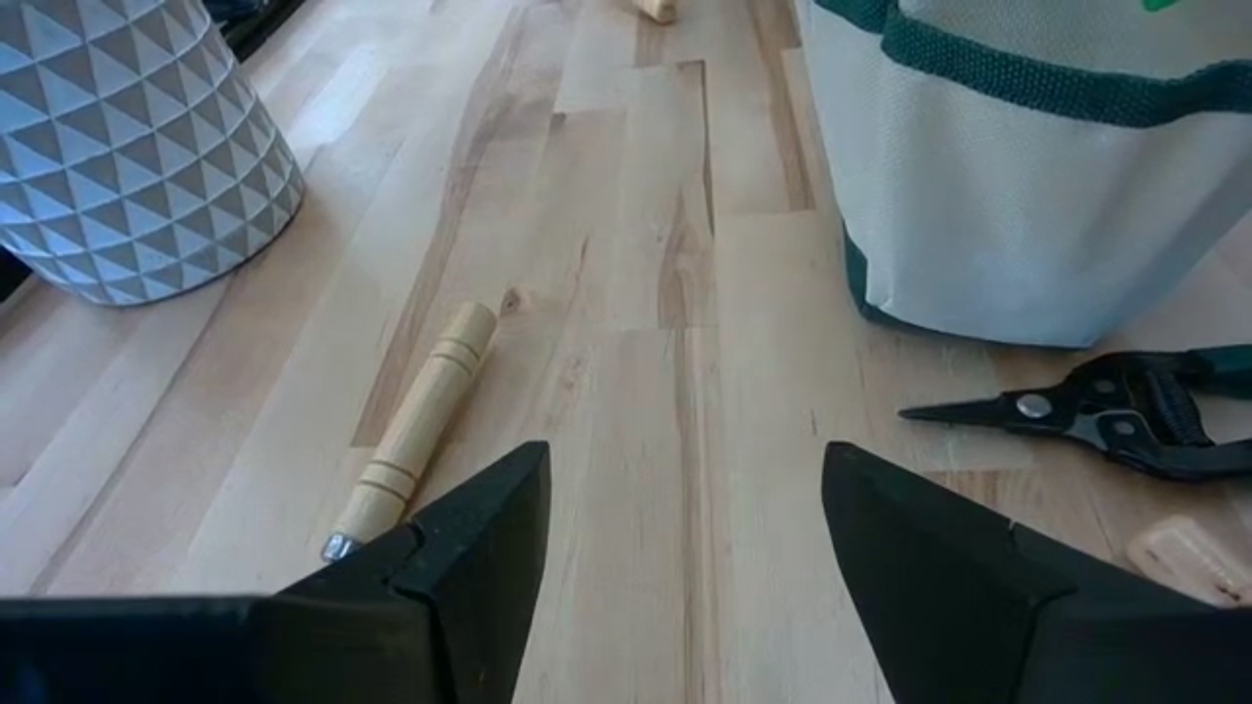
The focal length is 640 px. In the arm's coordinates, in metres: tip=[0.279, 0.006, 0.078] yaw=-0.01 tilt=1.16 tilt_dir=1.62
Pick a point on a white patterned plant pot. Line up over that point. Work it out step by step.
White patterned plant pot: pixel (149, 173)
Where the gripper would land: (714, 644)
Gap right in the picture ≈ -0.216 m
Gap up in the picture ≈ 0.178 m
Picture right, in the arm's axes = (cos(yaw), sin(yaw)) = (cos(-0.01), sin(-0.01)) = (1.000, -0.010)
Picture up, in the arm's axes = (-sin(yaw), cos(yaw)) = (0.010, 1.000)
Move = gap right · picture right + gap up · picture up = -0.216 · (1.000, -0.010) + 0.178 · (0.010, 1.000) = (-0.214, 0.180) m
Goal = tip + move = (0.279, 0.006) + (-0.214, 0.180) = (0.065, 0.186) m
Length of the move = √((-0.214)² + 0.180²) = 0.280 m
Lined up to begin with (within 0.02 m)? 0.280 ≥ 0.02, so no
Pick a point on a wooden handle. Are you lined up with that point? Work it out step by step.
Wooden handle: pixel (380, 497)
Where the gripper would land: (714, 644)
Gap right in the picture ≈ -0.095 m
Gap up in the picture ≈ 0.043 m
Picture right, in the arm's axes = (cos(yaw), sin(yaw)) = (cos(-0.01), sin(-0.01)) = (1.000, -0.010)
Picture up, in the arm's axes = (-sin(yaw), cos(yaw)) = (0.010, 1.000)
Move = gap right · picture right + gap up · picture up = -0.095 · (1.000, -0.010) + 0.043 · (0.010, 1.000) = (-0.095, 0.044) m
Goal = tip + move = (0.279, 0.006) + (-0.095, 0.044) = (0.184, 0.050) m
Length of the move = √((-0.095)² + 0.044²) = 0.105 m
Lined up (within 0.02 m)? 0.105 ≥ 0.02, so no
